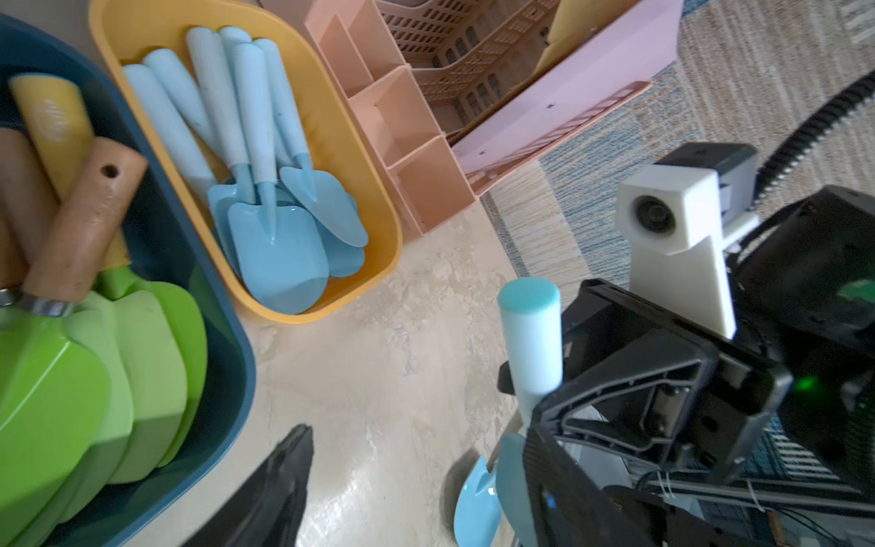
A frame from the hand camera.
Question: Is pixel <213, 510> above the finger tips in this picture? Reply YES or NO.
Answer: NO.

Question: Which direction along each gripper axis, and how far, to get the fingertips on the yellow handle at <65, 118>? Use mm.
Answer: Shift 197 mm left, 80 mm up and 121 mm forward.

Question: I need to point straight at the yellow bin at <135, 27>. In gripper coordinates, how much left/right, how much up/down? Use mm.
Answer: The sideways and vertical offset from the gripper's axis to the yellow bin at <135, 27> is 197 mm left and 130 mm up.

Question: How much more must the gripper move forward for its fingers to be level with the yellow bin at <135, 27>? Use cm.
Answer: Approx. 19.2 cm.

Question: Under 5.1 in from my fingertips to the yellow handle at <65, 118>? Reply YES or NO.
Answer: NO

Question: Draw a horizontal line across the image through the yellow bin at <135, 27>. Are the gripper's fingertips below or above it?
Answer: The gripper's fingertips appear below the yellow bin at <135, 27> in the image.

